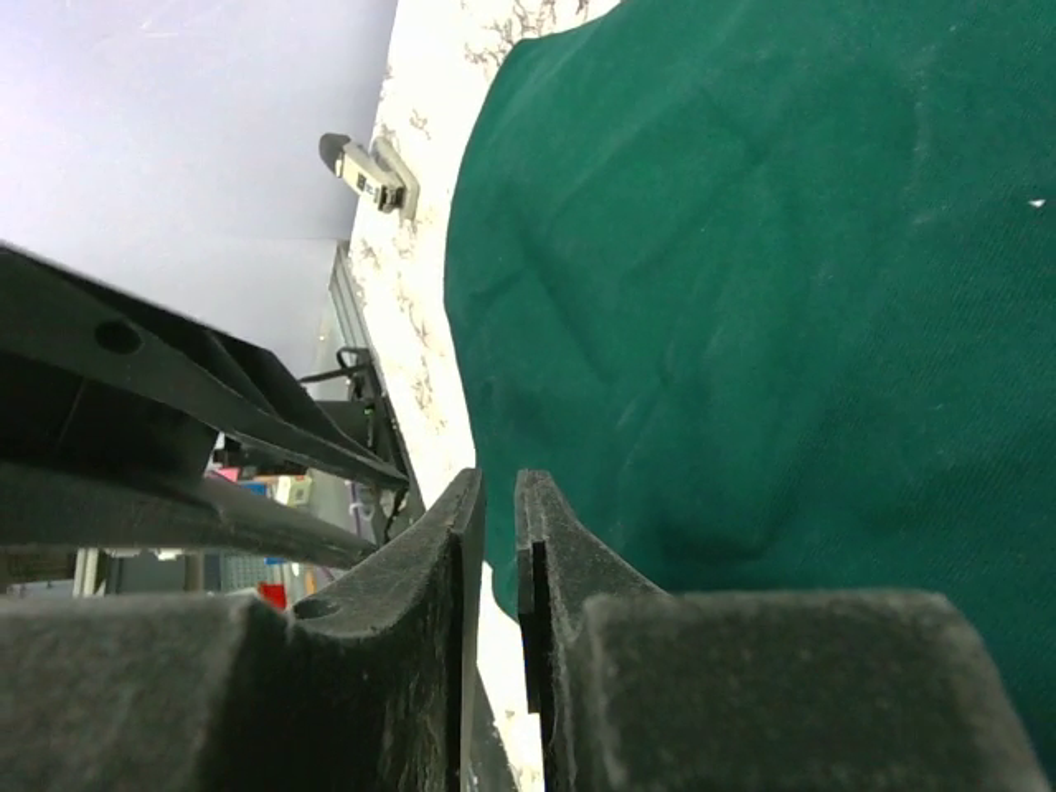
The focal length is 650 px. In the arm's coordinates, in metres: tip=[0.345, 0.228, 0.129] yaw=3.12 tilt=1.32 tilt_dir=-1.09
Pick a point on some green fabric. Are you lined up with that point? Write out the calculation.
Green fabric: pixel (749, 297)
Going straight down, the gripper lands at: (670, 478)
Gap right in the image ≈ 0.030 m
Gap up in the image ≈ 0.043 m
Image right, in the arm's axes = (cos(yaw), sin(yaw)) = (cos(3.12), sin(3.12)) = (-1.000, 0.022)
Image up, in the arm's axes = (-sin(yaw), cos(yaw)) = (-0.022, -1.000)
Move = gap right · image right + gap up · image up = 0.030 · (-1.000, 0.022) + 0.043 · (-0.022, -1.000) = (-0.031, -0.042) m
Goal = tip + move = (0.345, 0.228) + (-0.031, -0.042) = (0.314, 0.186) m
Distance to move = √((-0.031)² + (-0.042)²) = 0.052 m
Lined up (within 0.02 m)? 0.052 ≥ 0.02, so no
